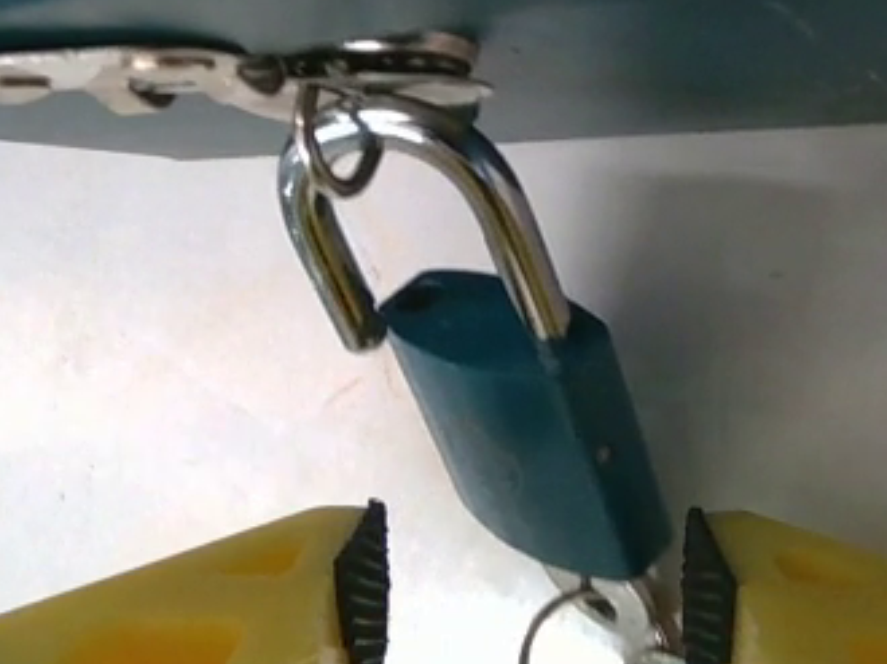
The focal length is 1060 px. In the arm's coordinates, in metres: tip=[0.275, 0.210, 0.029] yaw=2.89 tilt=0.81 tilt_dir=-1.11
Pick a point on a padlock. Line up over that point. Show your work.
Padlock: pixel (522, 439)
Where the gripper would land: (543, 558)
Offset right in the image ≈ 0.001 m
Offset up in the image ≈ 0.011 m
Image right, in the arm's axes = (cos(yaw), sin(yaw)) = (cos(2.89), sin(2.89)) = (-0.969, 0.249)
Image up, in the arm's axes = (-sin(yaw), cos(yaw)) = (-0.249, -0.969)
Move = offset right · image right + offset up · image up = 0.001 · (-0.969, 0.249) + 0.011 · (-0.249, -0.969) = (-0.004, -0.010) m
Target = tip + move = (0.275, 0.210) + (-0.004, -0.010) = (0.271, 0.200) m
Distance to move = √((-0.004)² + (-0.010)²) = 0.011 m
Lined up before the move (within 0.02 m)? 0.011 < 0.02, so yes
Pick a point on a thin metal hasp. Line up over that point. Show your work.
Thin metal hasp: pixel (208, 71)
Where the gripper would land: (543, 558)
Offset right in the image ≈ -0.004 m
Offset up in the image ≈ 0.038 m
Image right, in the arm's axes = (cos(yaw), sin(yaw)) = (cos(2.89), sin(2.89)) = (-0.969, 0.249)
Image up, in the arm's axes = (-sin(yaw), cos(yaw)) = (-0.249, -0.969)
Move = offset right · image right + offset up · image up = -0.004 · (-0.969, 0.249) + 0.038 · (-0.249, -0.969) = (-0.006, -0.038) m
Target = tip + move = (0.275, 0.210) + (-0.006, -0.038) = (0.269, 0.172) m
Distance to move = √((-0.006)² + (-0.038)²) = 0.038 m
Lined up before the move (within 0.02 m)? 0.038 ≥ 0.02, so no
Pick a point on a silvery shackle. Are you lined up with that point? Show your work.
Silvery shackle: pixel (434, 213)
Where the gripper would land: (543, 558)
Offset right in the image ≈ -0.027 m
Offset up in the image ≈ 0.033 m
Image right, in the arm's axes = (cos(yaw), sin(yaw)) = (cos(2.89), sin(2.89)) = (-0.969, 0.249)
Image up, in the arm's axes = (-sin(yaw), cos(yaw)) = (-0.249, -0.969)
Move = offset right · image right + offset up · image up = -0.027 · (-0.969, 0.249) + 0.033 · (-0.249, -0.969) = (0.018, -0.039) m
Target = tip + move = (0.275, 0.210) + (0.018, -0.039) = (0.293, 0.171) m
Distance to move = √(0.018² + (-0.039)²) = 0.043 m
Lined up (within 0.02 m)? 0.043 ≥ 0.02, so no
